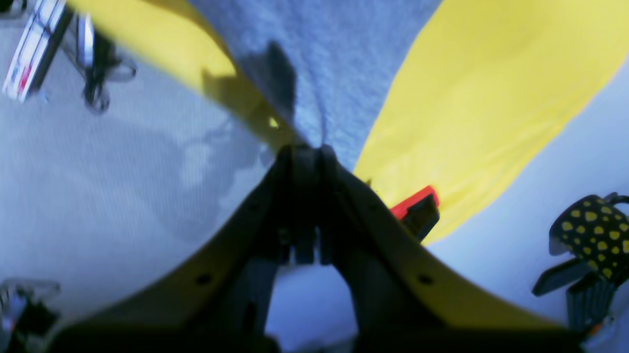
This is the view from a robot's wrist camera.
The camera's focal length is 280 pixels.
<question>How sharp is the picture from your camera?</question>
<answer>Rather blurry</answer>
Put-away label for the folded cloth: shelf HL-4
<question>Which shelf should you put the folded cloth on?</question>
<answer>The folded cloth should go on shelf HL-4.</answer>
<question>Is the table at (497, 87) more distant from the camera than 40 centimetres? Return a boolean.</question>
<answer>false</answer>
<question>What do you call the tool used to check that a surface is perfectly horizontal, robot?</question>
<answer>A spirit level</answer>
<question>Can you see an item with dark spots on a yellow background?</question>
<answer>Yes, on the right</answer>
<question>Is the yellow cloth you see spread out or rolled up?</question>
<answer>Spread out</answer>
